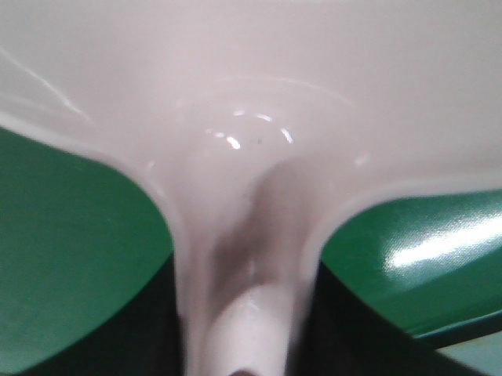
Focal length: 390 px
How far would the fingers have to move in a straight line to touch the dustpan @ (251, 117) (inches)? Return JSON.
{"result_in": 1.8}

